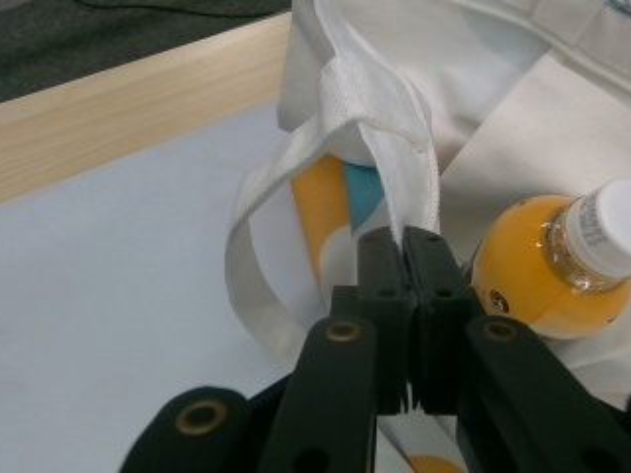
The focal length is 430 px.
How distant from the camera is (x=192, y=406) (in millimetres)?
61

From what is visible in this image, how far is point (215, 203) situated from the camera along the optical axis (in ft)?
0.997

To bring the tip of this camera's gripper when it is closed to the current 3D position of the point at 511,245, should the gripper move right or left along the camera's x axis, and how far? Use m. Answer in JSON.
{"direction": "right", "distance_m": 0.056}

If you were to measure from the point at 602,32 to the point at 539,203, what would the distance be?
9.7 centimetres

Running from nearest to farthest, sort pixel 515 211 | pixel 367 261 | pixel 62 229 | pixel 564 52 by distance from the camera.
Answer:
pixel 367 261
pixel 515 211
pixel 564 52
pixel 62 229

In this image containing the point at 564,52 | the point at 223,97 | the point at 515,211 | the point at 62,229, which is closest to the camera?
the point at 515,211

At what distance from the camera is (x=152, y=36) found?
3.992 ft

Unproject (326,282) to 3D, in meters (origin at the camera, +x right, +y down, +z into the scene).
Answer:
(0.007, 0.028, 0.262)

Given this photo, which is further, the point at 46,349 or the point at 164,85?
the point at 164,85

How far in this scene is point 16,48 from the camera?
46.29 inches

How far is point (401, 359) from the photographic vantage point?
0.264ft

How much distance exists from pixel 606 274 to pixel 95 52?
1.346m

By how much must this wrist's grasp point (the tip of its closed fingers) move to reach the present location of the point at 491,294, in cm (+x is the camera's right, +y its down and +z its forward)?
(5.3, 1.7, 6.0)

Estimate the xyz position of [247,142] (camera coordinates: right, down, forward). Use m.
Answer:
(-0.050, -0.070, 0.324)

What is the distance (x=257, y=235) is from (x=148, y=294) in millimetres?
76

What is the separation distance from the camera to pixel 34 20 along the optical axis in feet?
3.974

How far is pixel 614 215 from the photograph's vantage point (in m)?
0.126

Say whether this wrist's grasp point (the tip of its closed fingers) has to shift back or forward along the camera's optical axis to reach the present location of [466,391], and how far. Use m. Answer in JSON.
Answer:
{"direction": "back", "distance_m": 0.037}

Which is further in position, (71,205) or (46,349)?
(71,205)

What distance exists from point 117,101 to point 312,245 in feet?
0.675

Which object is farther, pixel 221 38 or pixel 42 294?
pixel 221 38

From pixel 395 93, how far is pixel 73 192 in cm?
25.8

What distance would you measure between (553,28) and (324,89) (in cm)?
14.7

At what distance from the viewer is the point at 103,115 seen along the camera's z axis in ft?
1.138

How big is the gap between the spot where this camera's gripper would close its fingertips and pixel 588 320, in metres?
0.096

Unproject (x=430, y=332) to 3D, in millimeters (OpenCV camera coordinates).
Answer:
(21, 18, 77)

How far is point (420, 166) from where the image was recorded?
12.8 centimetres
